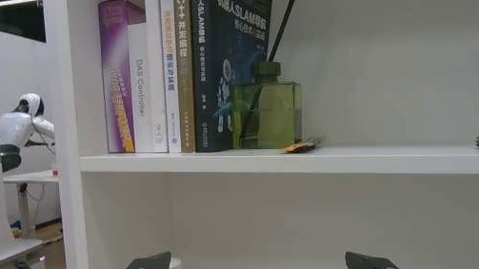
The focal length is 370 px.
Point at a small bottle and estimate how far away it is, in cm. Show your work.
Pixel: (267, 106)
Edges: (233, 106), (301, 104)
Span in the image = sqrt((301 - 233)^2 + (106 - 104)^2) = 68 px
Physical span: about 9.5 cm
Depth = focal length * physical span / span in the image = 370 * 9.5 / 68 = 51.7 cm
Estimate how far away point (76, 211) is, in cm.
47.9
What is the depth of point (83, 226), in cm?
48.0
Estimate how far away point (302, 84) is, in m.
0.613
